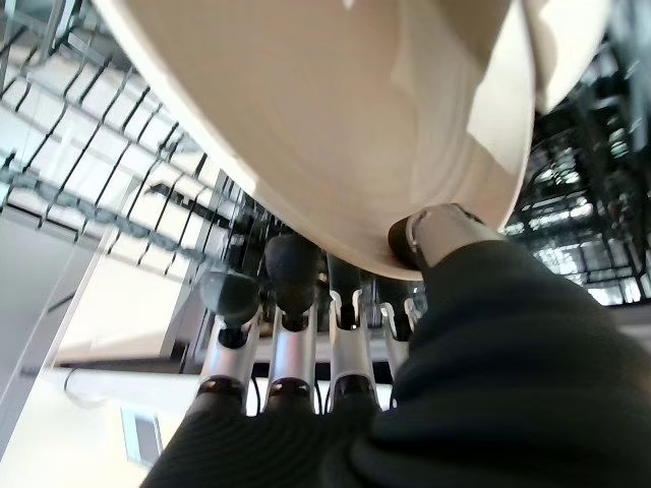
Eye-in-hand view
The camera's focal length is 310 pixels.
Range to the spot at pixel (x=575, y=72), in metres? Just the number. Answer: 0.153
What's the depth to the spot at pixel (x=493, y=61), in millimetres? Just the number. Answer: 154
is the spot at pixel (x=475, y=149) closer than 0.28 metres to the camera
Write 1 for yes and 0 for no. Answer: 1
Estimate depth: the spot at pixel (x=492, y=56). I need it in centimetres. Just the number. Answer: 15.4
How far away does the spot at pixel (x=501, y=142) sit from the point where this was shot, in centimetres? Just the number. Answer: 15.9
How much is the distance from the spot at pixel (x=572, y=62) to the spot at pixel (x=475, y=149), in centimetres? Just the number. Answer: 6.0
